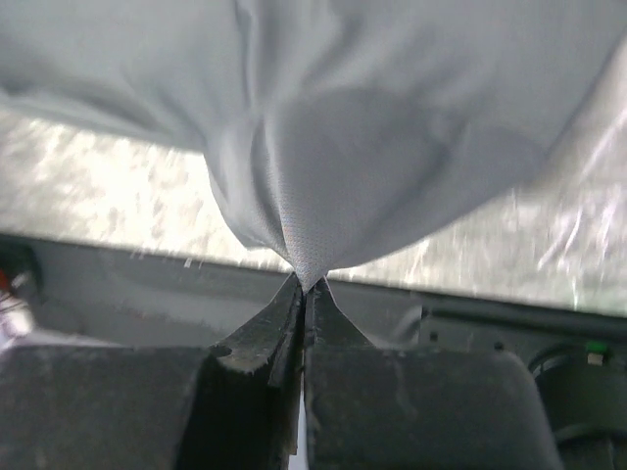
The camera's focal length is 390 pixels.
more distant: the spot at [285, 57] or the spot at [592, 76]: The spot at [285, 57].
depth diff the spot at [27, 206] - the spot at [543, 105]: 19.0 centimetres.
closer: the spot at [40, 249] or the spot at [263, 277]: The spot at [263, 277].
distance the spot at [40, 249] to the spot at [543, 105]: 46.3 centimetres.
